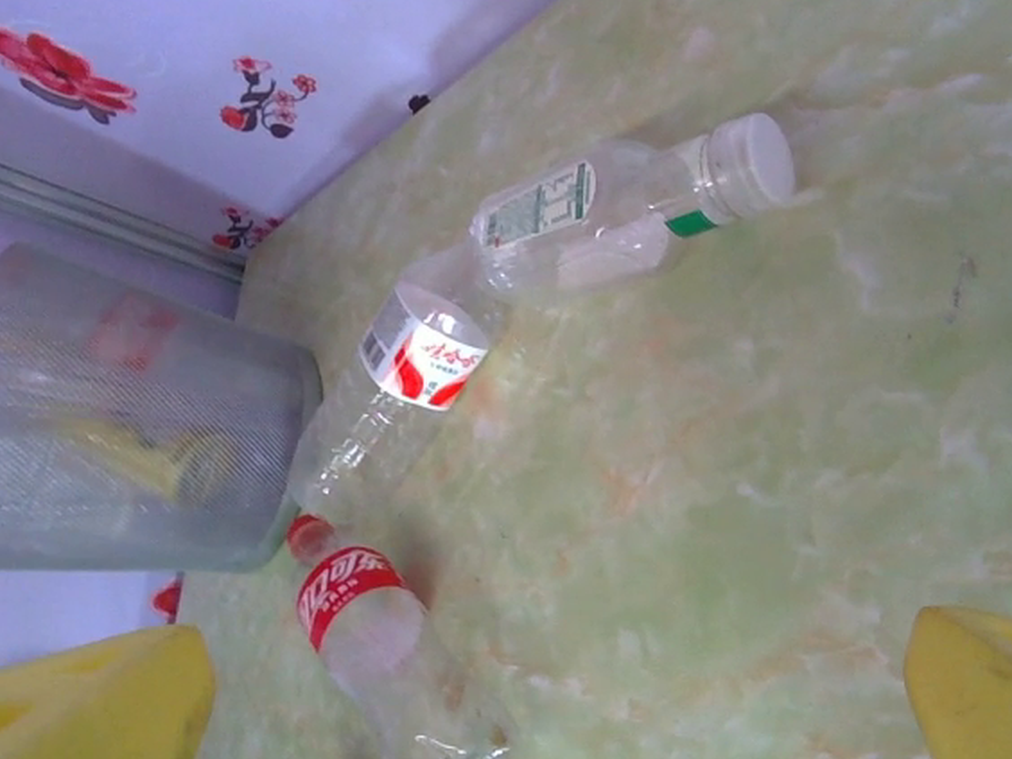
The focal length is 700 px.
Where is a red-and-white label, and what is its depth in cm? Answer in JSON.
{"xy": [356, 571], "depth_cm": 39.9}
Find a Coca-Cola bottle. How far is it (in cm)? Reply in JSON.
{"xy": [440, 729], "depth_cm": 30.9}
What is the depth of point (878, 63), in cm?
29.5
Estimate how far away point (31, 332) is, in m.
0.43
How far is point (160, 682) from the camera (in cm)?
8.2
